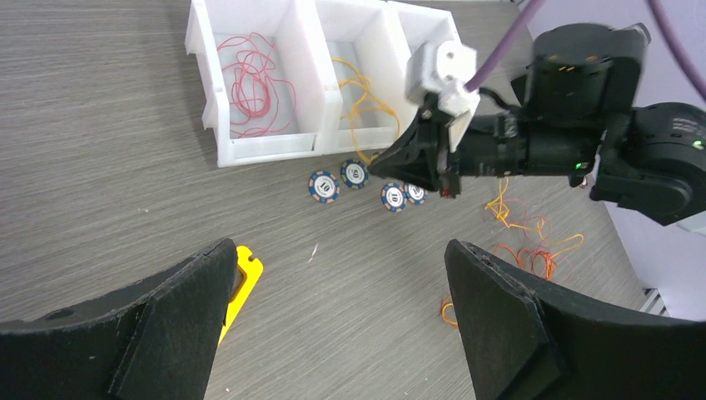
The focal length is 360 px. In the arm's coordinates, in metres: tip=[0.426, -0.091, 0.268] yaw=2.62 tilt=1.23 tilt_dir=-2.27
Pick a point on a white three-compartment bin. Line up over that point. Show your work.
White three-compartment bin: at (278, 49)
Spot straight below the gripper: (231, 288)
Offset right in the picture ≈ 0.023 m
Offset up in the picture ≈ 0.291 m
Picture right, in the arm's axes = (cos(yaw), sin(yaw)) = (cos(2.62), sin(2.62)) = (-0.867, 0.498)
Picture up, in the arm's axes = (-sin(yaw), cos(yaw)) = (-0.498, -0.867)
Move = offset right × picture right + offset up × picture up = 0.023 × (-0.867, 0.498) + 0.291 × (-0.498, -0.867) = (-0.165, -0.241) m
Target = tip + move = (0.426, -0.091) + (-0.165, -0.241) = (0.261, -0.332) m
Length of the move = √((-0.165)² + (-0.241)²) = 0.292 m
Lined up before the move (within 0.02 m)? 0.292 ≥ 0.02, so no
